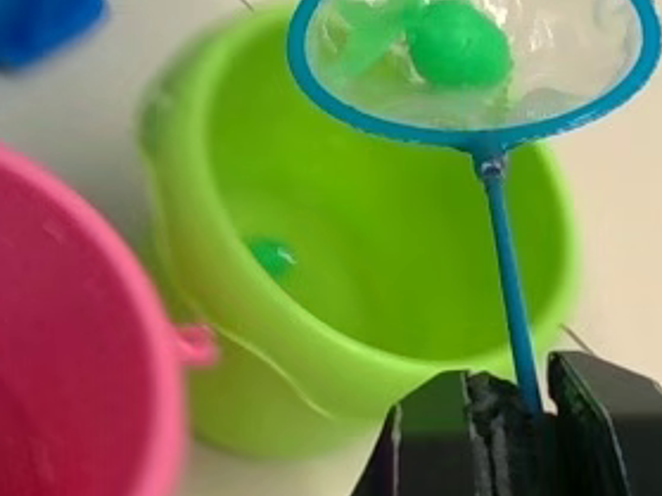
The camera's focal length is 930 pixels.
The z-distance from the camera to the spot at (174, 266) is 22.1 centimetres.
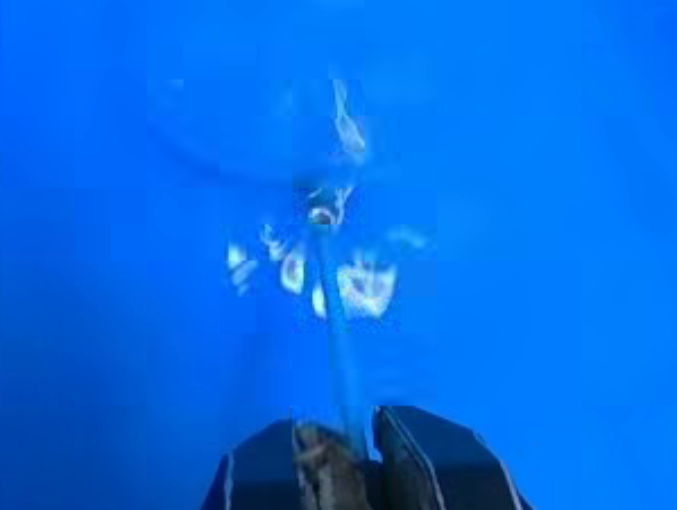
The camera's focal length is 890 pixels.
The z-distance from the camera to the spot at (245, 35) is 15.9 centimetres.
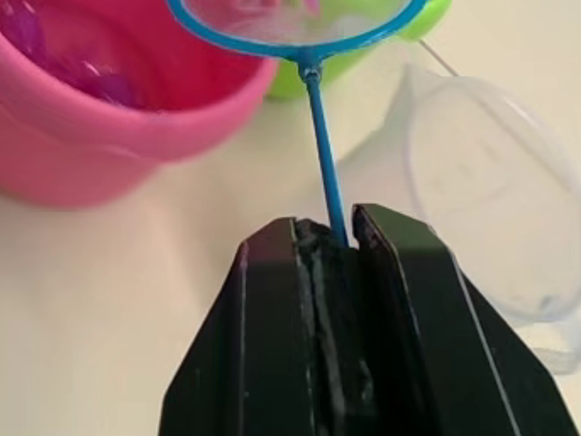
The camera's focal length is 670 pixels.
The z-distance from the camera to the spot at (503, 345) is 6.5 centimetres.
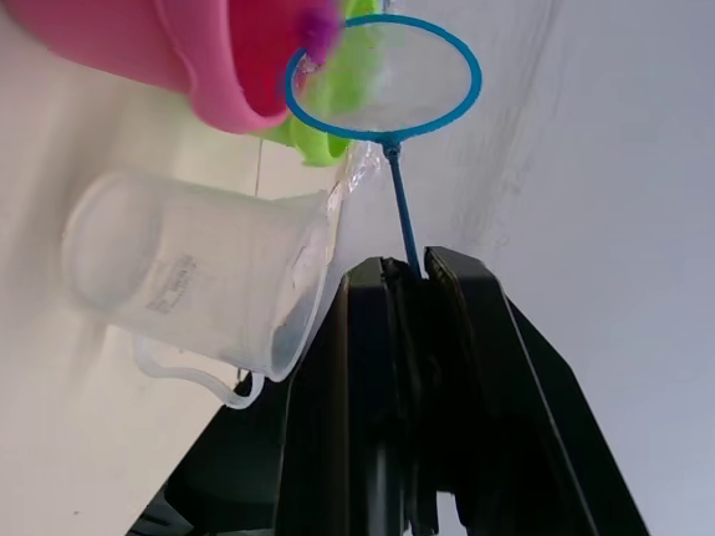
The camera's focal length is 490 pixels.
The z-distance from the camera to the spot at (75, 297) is 25.5 centimetres.
